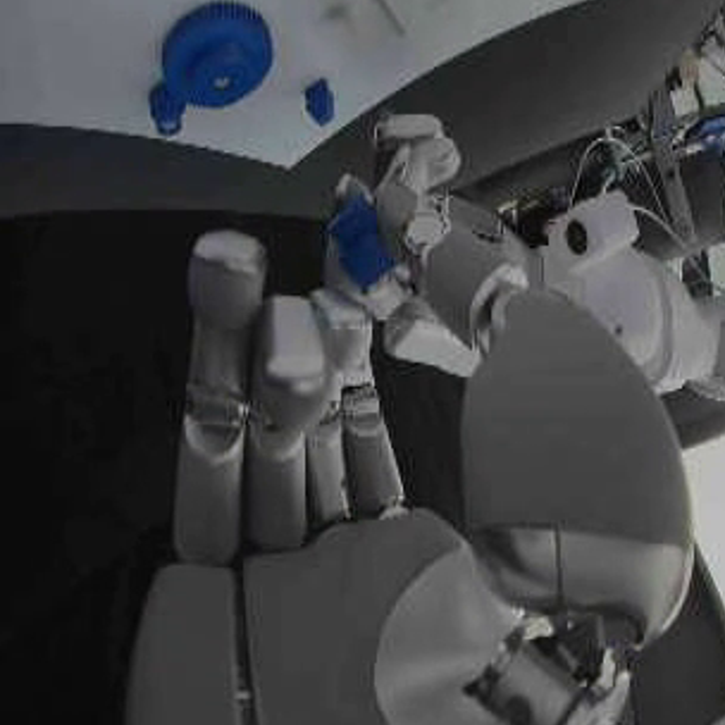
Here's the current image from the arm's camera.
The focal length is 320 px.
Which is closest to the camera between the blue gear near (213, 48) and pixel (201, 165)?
blue gear near (213, 48)
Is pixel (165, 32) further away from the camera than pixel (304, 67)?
nope
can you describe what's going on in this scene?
a grey robot hand with jointed fingers reaches up from the bottom of the view. several blue plastic-looking parts are around, some on a pale surface at the top and one near the fingertips. there's more robotic hardware and some wiring off to the right.
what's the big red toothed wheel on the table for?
the big toothed wheel on the table is actually blue, not red, and the photo doesn't show what it's for.
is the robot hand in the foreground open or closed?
it looks partly open, with its fingers extended and a bit curled.
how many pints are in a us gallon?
there are 8 pints in a us gallon.
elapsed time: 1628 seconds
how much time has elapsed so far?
1628 seconds have elapsed.
